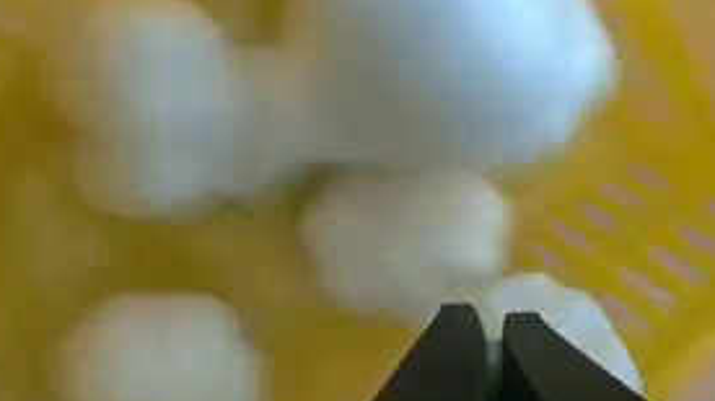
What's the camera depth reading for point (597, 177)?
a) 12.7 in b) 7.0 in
b
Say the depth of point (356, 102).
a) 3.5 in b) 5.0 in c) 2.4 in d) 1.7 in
b
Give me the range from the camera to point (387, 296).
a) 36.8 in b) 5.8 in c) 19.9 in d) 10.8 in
b
